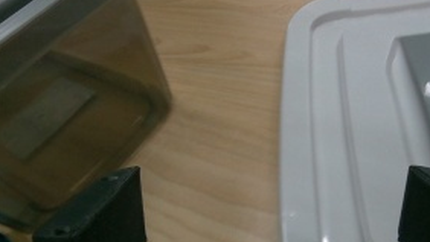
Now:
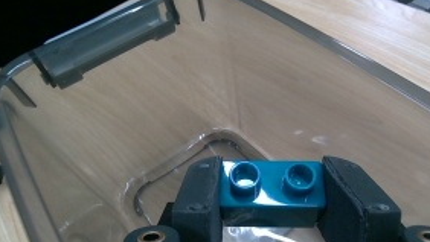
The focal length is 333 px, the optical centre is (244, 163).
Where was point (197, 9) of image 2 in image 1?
out of view
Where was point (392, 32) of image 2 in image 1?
out of view
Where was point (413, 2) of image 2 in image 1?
out of view
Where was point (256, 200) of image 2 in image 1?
out of view
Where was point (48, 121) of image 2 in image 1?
out of view
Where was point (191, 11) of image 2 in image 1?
out of view
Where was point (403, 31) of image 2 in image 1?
out of view
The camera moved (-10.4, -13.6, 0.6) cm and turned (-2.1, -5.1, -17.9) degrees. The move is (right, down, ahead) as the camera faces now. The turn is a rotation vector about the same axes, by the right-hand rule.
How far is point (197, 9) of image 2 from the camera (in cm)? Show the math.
Same point in image 1: out of view, so can't triangulate
Estimated depth ~ 23.9 cm
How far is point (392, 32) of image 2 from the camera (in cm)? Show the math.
Same point in image 1: out of view, so can't triangulate
Estimated depth ~ 37.8 cm
